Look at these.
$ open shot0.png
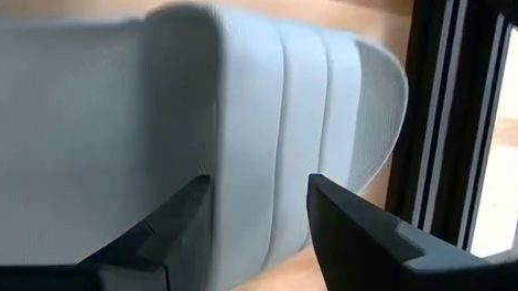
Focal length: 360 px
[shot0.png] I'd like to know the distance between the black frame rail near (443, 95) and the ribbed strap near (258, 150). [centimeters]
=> I get 17.1cm.
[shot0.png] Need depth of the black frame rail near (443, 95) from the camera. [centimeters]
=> Depth: 23.0cm.
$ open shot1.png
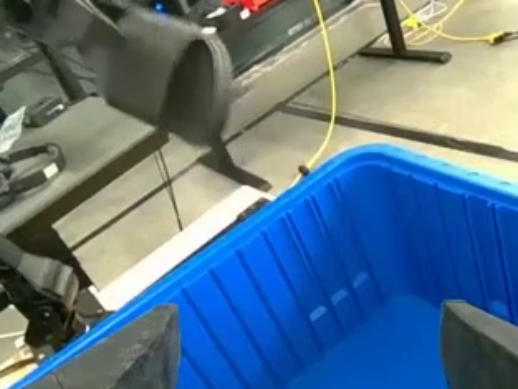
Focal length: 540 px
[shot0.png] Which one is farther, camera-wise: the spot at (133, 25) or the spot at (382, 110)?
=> The spot at (382, 110) is more distant.
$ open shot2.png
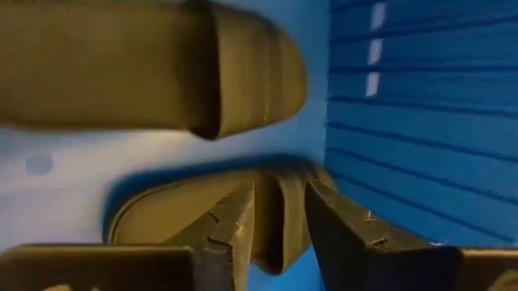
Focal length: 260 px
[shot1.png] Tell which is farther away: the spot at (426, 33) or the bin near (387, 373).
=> Farther: the spot at (426, 33)
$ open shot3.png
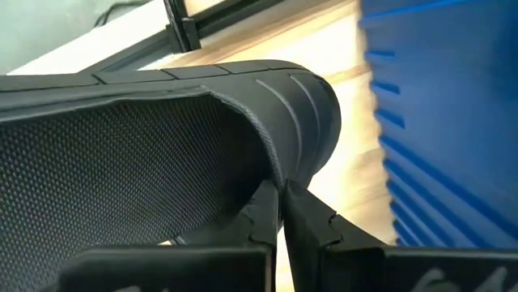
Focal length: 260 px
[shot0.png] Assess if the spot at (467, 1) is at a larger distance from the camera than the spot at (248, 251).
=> Yes.
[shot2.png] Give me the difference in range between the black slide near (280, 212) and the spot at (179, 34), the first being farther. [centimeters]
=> The black slide near (280, 212) is farther by 6.1cm.
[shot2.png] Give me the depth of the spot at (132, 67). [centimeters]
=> I'd say 16.8cm.
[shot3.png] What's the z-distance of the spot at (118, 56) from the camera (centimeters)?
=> It's about 24.4cm away.
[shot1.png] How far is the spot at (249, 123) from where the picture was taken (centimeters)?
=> That's 358.9cm.
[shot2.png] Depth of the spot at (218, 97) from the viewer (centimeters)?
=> The depth is 19.2cm.
